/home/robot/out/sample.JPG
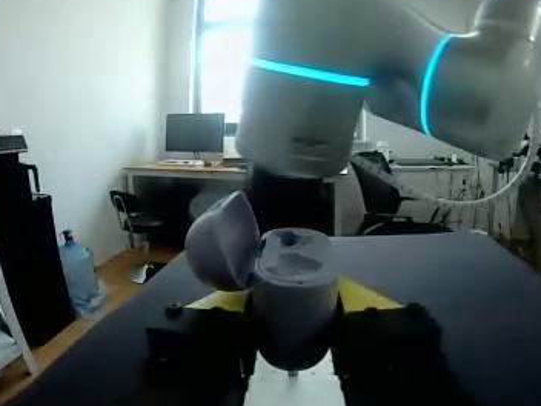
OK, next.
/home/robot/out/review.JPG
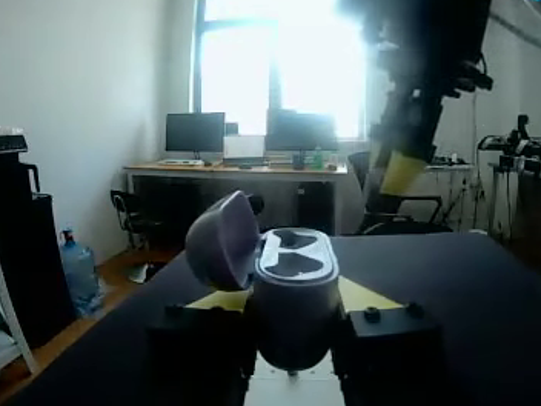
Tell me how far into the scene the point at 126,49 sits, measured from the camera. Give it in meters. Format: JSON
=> {"estimate_m": 2.22}
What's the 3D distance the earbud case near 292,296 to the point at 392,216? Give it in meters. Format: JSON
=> {"estimate_m": 1.76}
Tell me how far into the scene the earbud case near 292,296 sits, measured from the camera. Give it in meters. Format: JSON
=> {"estimate_m": 0.09}
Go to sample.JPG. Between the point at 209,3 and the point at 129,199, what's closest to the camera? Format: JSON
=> {"estimate": "point at 129,199"}
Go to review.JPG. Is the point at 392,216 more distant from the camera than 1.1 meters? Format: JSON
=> {"estimate": true}
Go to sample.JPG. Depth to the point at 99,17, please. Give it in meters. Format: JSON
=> {"estimate_m": 1.83}
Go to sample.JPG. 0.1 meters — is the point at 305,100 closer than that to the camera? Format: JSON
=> {"estimate": false}
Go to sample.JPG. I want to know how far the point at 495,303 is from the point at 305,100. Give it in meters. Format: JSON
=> {"estimate_m": 0.40}
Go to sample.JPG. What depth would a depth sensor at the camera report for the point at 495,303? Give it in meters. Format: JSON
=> {"estimate_m": 0.37}
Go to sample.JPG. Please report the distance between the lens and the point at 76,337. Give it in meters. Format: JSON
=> {"estimate_m": 1.35}
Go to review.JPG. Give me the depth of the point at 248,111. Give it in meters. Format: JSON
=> {"estimate_m": 2.79}
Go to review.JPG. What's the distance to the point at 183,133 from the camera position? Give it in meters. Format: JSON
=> {"estimate_m": 2.66}
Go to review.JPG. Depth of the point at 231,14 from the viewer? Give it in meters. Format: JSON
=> {"estimate_m": 2.62}
